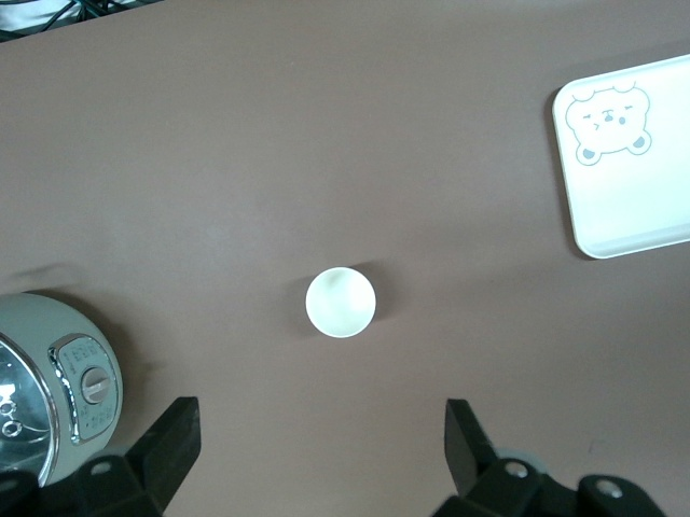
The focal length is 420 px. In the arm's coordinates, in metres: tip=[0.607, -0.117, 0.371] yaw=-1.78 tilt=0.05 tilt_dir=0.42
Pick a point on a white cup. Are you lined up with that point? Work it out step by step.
White cup: at (341, 296)
Going straight down, the gripper lands at: (349, 300)
Gap right in the picture ≈ -0.010 m
Gap up in the picture ≈ 0.005 m
Picture right, in the arm's axes = (cos(yaw), sin(yaw)) = (cos(-1.78), sin(-1.78)) = (-0.208, -0.978)
Picture up, in the arm's axes = (-sin(yaw), cos(yaw)) = (0.978, -0.208)
Move = gap right × picture right + gap up × picture up = -0.010 × (-0.208, -0.978) + 0.005 × (0.978, -0.208) = (0.007, 0.009) m
Target = tip + move = (0.607, -0.117) + (0.007, 0.009) = (0.614, -0.108) m
Length of the move = √(0.007² + 0.009²) = 0.011 m
Lined up (within 0.02 m)? 0.011 < 0.02, so yes
